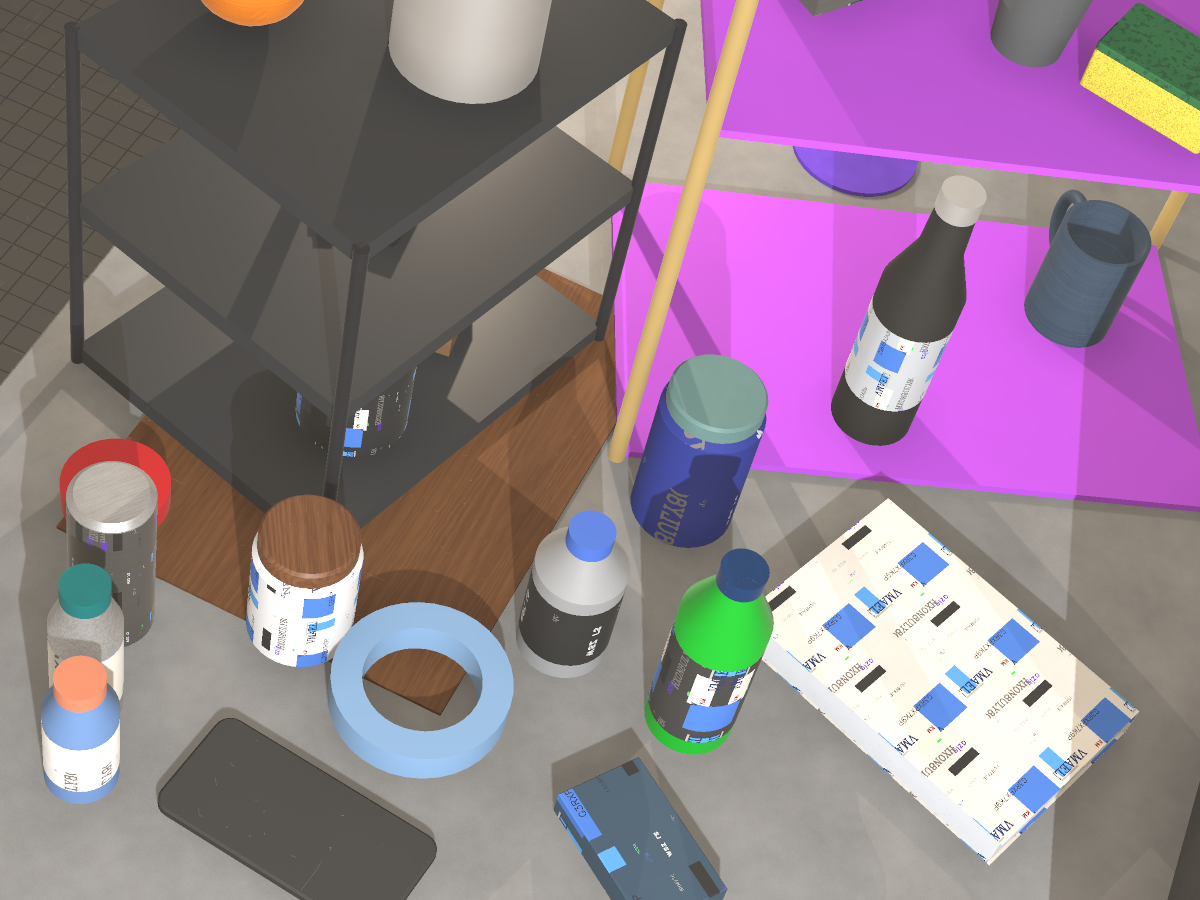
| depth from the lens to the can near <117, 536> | 131 cm |
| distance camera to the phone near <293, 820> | 135 cm |
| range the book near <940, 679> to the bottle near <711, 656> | 20 cm |
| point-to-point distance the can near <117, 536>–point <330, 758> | 20 cm |
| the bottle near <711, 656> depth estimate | 135 cm |
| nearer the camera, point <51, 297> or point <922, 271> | Point <922, 271> |
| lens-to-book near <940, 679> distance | 147 cm |
